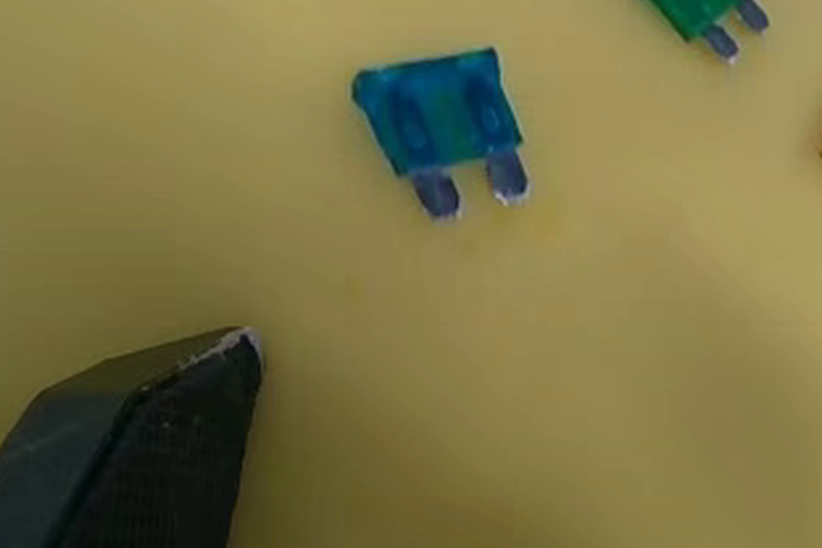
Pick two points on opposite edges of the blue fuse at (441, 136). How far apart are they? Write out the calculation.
Actual span ~ 1.9 cm
Edges: (424, 61), (458, 210)
Span in pixels = sqrt((458 - 424)**2 + (210 - 61)**2) = 153 px
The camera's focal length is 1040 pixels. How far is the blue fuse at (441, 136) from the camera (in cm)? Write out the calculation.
Depth = focal length * actual span / span in pixels = 1040 * 1.9 / 153 = 12.9 cm
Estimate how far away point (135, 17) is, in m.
0.115
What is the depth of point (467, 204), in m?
0.122
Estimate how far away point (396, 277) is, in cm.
11.4
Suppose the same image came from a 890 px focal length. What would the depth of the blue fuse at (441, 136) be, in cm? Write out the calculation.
Depth = focal length * actual span / span in pixels = 890 * 1.9 / 153 = 11.1 cm
